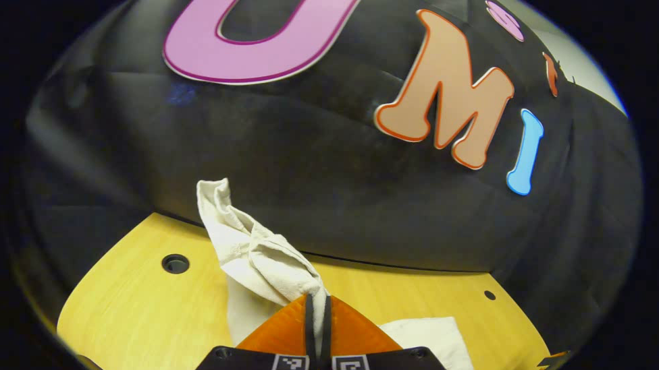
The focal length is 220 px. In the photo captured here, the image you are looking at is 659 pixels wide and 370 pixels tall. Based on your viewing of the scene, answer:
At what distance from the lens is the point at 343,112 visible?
29.5 centimetres

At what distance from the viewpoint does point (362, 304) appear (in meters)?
0.350

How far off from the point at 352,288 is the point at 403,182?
0.854 ft

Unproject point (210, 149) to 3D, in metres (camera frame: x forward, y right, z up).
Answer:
(0.291, -0.180, 0.066)

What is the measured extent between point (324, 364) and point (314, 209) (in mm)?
318

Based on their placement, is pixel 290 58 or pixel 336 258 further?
pixel 336 258

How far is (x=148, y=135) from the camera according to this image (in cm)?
25.4

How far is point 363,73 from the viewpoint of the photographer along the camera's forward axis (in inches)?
10.68

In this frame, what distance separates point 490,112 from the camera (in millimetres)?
340

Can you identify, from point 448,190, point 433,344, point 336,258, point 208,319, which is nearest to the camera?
point 208,319

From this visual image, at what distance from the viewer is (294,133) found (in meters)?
0.301

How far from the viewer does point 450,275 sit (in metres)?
0.521

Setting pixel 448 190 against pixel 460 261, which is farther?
pixel 460 261

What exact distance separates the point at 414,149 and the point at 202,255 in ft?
1.467

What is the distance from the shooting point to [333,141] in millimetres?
316

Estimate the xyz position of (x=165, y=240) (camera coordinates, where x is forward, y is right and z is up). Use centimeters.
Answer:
(33.7, -33.7, -12.1)

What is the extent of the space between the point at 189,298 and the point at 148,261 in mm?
128
